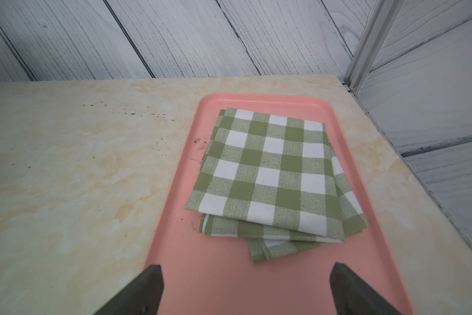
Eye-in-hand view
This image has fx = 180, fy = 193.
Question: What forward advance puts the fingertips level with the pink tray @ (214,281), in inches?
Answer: About 1.2 inches.

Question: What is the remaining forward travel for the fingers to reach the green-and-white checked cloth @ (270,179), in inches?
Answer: About 4.0 inches.

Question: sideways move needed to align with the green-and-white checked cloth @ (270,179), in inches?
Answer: Right: 0.9 inches.

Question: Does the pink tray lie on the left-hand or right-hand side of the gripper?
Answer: Left.

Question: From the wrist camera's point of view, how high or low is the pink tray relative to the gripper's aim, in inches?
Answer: Down: 2.3 inches.

